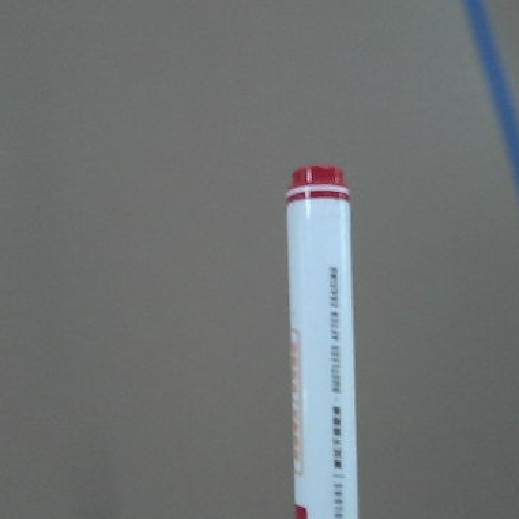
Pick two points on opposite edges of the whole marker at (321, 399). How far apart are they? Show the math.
Physical size ≈ 1.4 cm
Opposite edges: (291, 400), (354, 399)
Size in pixels = √((354 - 291)² + (400 - 399)²) = 63 px
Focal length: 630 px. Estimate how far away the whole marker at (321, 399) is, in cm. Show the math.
Depth = focal length × physical size / size in pixels = 630 × 1.4 / 63 = 14.0 cm
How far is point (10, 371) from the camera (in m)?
0.324
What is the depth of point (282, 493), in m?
0.309
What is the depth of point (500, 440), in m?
0.301
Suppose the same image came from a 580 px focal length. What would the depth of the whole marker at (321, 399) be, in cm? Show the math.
Depth = focal length × physical size / size in pixels = 580 × 1.4 / 63 = 12.9 cm
